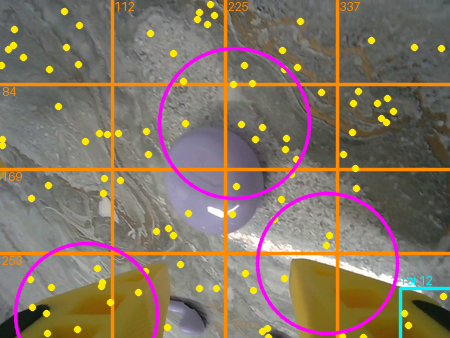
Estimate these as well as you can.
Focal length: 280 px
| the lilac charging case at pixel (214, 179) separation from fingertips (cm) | 4 |
